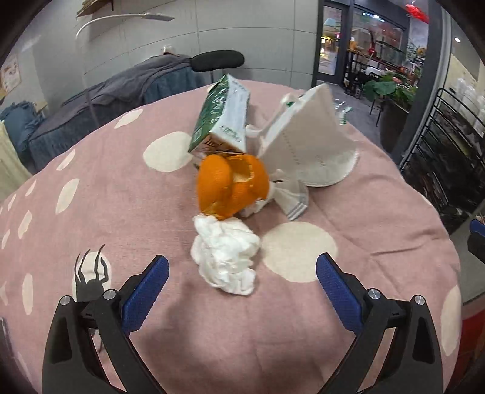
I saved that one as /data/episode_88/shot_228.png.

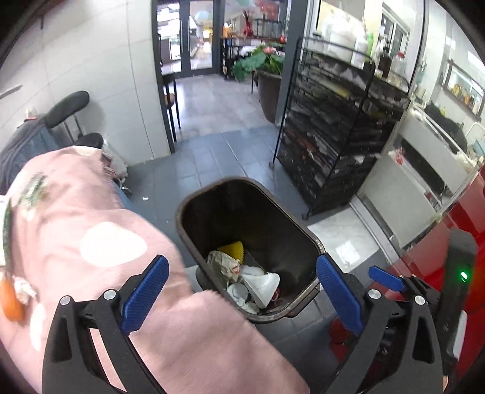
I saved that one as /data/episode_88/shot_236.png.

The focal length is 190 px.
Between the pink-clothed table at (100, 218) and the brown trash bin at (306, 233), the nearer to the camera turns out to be the pink-clothed table.
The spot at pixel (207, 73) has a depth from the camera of 337.9 centimeters.
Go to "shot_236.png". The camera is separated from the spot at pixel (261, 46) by 161.6 centimeters.
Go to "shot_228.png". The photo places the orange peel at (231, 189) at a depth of 14.2 centimeters.
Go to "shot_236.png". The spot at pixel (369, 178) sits 96.1 centimeters from the camera.
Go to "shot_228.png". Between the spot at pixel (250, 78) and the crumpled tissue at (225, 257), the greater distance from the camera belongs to the spot at pixel (250, 78).
